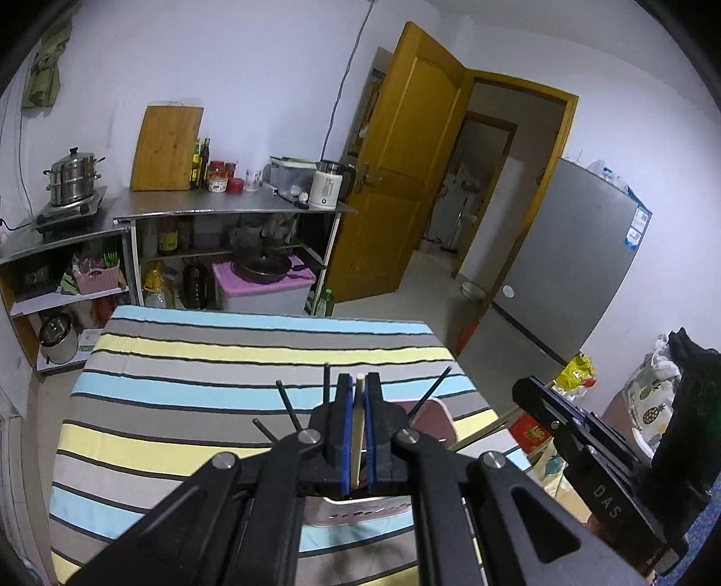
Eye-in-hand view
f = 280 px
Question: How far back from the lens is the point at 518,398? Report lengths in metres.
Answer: 0.14

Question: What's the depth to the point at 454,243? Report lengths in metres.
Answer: 3.91

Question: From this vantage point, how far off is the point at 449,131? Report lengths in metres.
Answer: 1.61

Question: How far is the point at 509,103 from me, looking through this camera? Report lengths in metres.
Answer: 2.08

